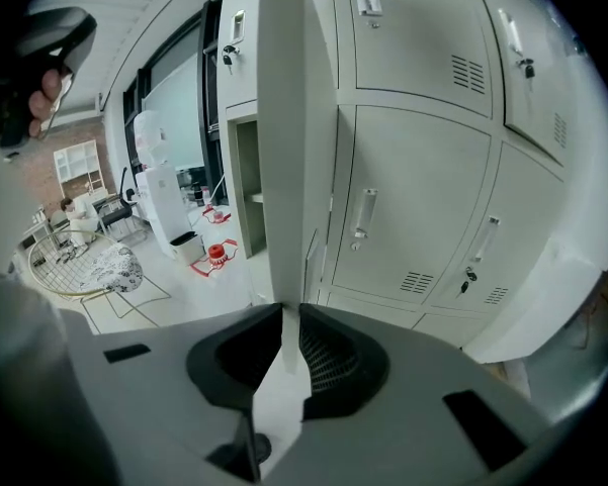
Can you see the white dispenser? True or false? true
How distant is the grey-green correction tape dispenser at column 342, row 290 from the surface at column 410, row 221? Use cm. I don't see the grey-green correction tape dispenser anywhere in the frame.
